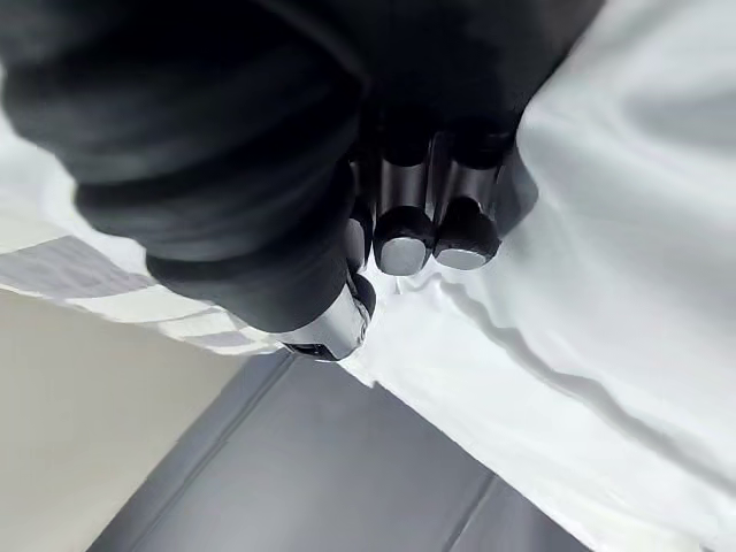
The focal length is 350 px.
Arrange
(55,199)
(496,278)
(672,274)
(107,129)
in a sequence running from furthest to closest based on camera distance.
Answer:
1. (55,199)
2. (496,278)
3. (672,274)
4. (107,129)

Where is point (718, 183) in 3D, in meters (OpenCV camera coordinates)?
(0.087, -0.026, 0.082)

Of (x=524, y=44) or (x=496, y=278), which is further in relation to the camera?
(x=496, y=278)

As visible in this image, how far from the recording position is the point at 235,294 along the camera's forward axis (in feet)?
0.21

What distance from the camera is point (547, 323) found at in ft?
0.56

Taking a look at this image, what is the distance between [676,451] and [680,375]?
0.210ft

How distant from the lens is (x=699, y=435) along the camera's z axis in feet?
0.37

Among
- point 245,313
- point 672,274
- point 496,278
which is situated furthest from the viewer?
point 496,278

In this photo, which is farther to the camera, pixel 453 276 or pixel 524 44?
pixel 453 276

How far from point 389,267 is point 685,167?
8.4 cm

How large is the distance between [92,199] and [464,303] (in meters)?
0.21

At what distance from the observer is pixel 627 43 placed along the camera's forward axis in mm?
77

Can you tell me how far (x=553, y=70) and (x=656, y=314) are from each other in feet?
0.30

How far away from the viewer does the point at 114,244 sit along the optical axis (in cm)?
27.3

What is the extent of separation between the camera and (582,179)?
10.5 centimetres

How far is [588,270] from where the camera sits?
129 mm

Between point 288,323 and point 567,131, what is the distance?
0.09 metres

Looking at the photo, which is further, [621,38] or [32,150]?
[32,150]

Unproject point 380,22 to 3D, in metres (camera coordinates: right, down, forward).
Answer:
(0.006, -0.069, 0.089)

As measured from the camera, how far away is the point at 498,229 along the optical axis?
14.7cm

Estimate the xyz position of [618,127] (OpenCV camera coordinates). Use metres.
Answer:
(0.067, -0.042, 0.089)

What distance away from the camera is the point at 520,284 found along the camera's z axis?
0.16 meters

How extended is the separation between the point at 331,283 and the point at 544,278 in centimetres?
10.5
